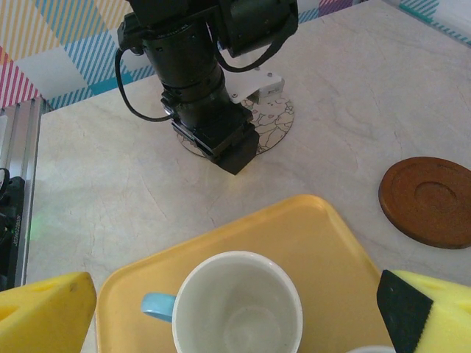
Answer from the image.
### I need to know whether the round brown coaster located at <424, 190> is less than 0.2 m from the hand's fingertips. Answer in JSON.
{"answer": false}

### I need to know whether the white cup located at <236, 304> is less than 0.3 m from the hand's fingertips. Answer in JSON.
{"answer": true}

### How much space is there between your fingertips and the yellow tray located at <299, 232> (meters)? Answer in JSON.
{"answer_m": 0.235}

